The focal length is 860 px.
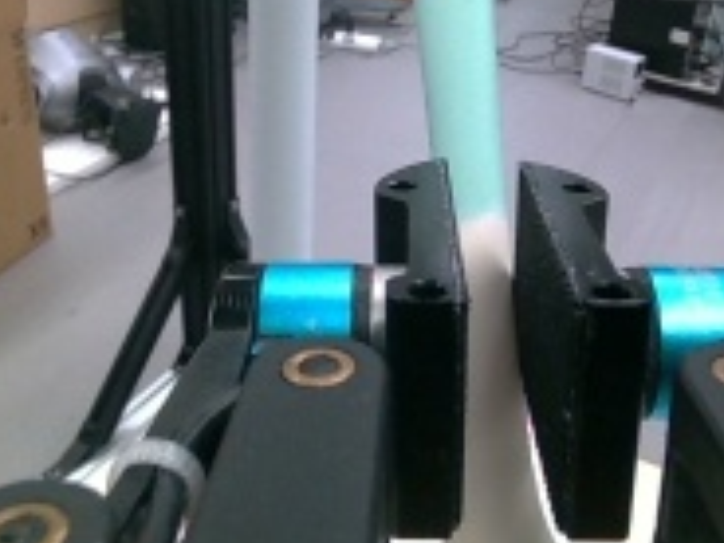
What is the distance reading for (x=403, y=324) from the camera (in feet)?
0.27

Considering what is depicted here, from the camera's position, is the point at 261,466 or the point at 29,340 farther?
the point at 29,340

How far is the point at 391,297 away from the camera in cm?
8.1

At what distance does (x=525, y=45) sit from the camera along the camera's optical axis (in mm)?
3524

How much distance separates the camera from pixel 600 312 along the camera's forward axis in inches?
3.10

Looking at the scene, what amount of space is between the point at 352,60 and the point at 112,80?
112.9 cm

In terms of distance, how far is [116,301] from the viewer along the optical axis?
1.84 meters

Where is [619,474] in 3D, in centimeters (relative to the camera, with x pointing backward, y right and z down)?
(-8.4, 2.5, 2.0)

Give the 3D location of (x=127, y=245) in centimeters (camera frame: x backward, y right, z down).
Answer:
(-202.7, -54.5, -6.3)

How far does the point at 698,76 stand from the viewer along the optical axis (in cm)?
311.2

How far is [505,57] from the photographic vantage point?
3.39 meters

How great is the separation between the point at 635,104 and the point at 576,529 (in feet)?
10.38

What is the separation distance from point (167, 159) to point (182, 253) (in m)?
1.07

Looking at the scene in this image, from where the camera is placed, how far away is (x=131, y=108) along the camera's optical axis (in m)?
2.33

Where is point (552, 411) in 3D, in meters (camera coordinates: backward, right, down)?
(-0.089, 0.020, 0.014)

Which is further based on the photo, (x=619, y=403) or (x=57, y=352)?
(x=57, y=352)

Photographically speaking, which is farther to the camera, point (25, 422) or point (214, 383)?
point (25, 422)

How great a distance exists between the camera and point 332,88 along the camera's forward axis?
9.859ft

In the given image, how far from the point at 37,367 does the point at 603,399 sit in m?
1.69

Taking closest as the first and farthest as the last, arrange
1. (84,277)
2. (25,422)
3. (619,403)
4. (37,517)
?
1. (37,517)
2. (619,403)
3. (25,422)
4. (84,277)

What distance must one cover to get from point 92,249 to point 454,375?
2.03m

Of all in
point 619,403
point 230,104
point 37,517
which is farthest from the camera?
point 230,104

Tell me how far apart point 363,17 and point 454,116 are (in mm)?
3817
